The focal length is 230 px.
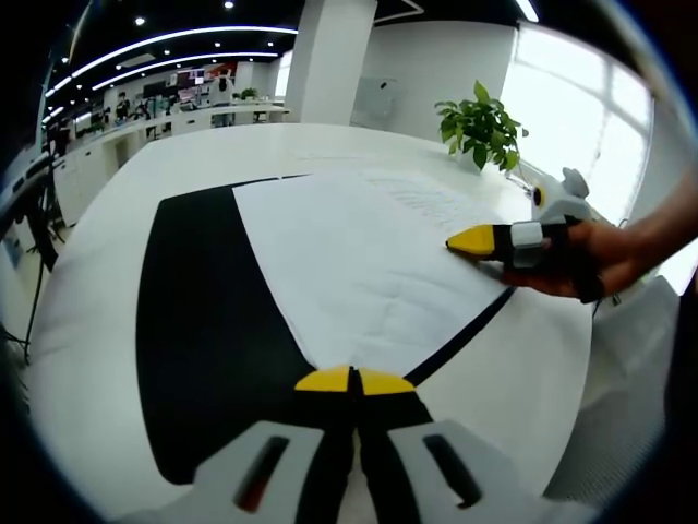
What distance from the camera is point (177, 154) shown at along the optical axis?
0.40 m

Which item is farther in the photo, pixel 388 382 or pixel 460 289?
pixel 460 289

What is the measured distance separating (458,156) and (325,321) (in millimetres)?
912

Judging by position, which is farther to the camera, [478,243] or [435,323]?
[478,243]

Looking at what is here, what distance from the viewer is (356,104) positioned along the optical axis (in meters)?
3.07

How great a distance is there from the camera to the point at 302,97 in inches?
84.62

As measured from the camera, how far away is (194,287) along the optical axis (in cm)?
14.4

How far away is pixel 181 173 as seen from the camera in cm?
30.7

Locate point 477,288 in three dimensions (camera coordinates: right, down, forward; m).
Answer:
(0.115, 0.024, 0.189)

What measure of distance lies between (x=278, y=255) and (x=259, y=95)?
6.89m

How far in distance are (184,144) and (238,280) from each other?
640mm

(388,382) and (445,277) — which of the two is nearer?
(388,382)

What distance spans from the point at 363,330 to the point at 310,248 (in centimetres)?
9.1

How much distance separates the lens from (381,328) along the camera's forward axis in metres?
0.15

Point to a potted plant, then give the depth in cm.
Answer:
(480, 129), 66.5 cm

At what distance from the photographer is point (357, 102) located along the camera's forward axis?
3.04 metres

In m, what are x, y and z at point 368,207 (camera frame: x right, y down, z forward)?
(0.020, -0.066, 0.274)

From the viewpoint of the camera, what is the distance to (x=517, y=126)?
2.010 ft
